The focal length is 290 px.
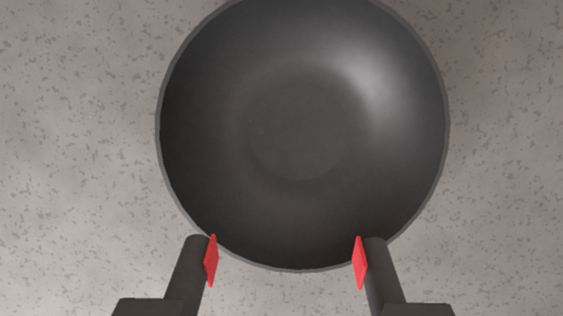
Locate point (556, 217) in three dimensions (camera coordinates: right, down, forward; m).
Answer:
(0.239, 0.052, 0.252)

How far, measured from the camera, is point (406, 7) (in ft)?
0.702

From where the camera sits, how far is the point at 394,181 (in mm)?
215

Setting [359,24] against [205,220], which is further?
[205,220]

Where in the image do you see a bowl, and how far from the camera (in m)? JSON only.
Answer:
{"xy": [301, 128], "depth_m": 0.230}

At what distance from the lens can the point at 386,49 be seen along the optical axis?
190mm

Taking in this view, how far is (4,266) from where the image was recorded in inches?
10.33

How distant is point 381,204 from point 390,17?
0.125m

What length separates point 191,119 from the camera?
0.204 meters

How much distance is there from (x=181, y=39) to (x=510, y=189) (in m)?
0.292

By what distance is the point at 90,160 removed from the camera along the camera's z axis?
0.240 metres

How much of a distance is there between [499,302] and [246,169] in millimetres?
268

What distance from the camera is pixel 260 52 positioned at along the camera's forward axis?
0.206 metres

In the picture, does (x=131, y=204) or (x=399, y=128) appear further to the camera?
(x=131, y=204)

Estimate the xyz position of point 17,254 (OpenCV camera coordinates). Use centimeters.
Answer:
(-23.0, 8.5, 26.0)

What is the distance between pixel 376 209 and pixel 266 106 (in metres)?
0.114

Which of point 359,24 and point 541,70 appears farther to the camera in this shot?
point 541,70

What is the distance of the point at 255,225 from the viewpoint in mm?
224
